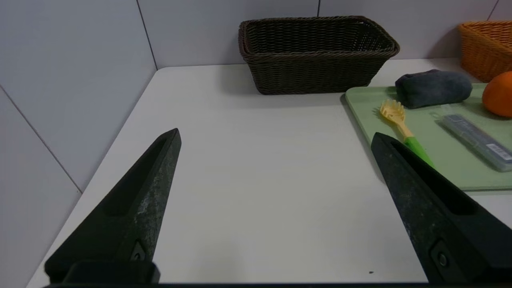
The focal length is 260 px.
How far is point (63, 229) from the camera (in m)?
0.312
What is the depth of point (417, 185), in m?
0.087
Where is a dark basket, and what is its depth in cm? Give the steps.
Position in the image: (315, 54)
Endpoints: (243, 57), (397, 52)
Size in the image = √((397 − 243)² + (57 − 52)²) = 154 px
Actual size ≈ 26.9 cm
Distance from the camera = focal length × actual size ÷ size in the image = 260 × 26.9 ÷ 154 = 45.4 cm
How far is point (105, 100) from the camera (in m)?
0.426
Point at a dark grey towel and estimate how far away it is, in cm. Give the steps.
Position in the image: (434, 87)
Endpoints: (431, 70), (436, 104)
Size in the image = √((436 − 431)² + (104 − 70)²) = 34 px
Actual size ≈ 6.3 cm
Distance from the camera = focal length × actual size ÷ size in the image = 260 × 6.3 ÷ 34 = 48.2 cm
